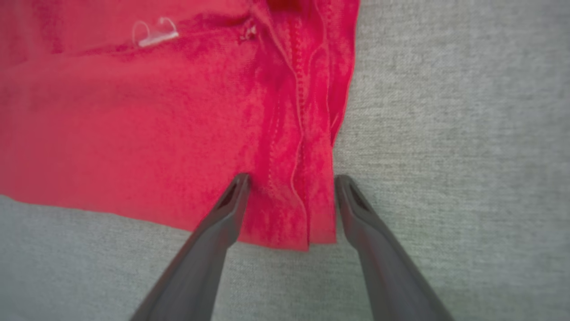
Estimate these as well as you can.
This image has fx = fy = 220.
Verify: the spot at pixel 380,54 has smaller depth from the camera than the spot at pixel 185,214. Yes or no?
yes
Of the spot at pixel 144,234 and the spot at pixel 428,100, which has the smaller depth?
the spot at pixel 428,100
Range to the spot at pixel 356,42?
0.093 m
Quick sanity check: the spot at pixel 491,205 more than 0.2 m out from the camera? Yes or no?
no
Can you estimate how far the spot at pixel 380,54 is from the spot at pixel 356,42?
0.012 m
Tell me the distance between the spot at pixel 144,234 and the spot at pixel 428,100.
0.158 m
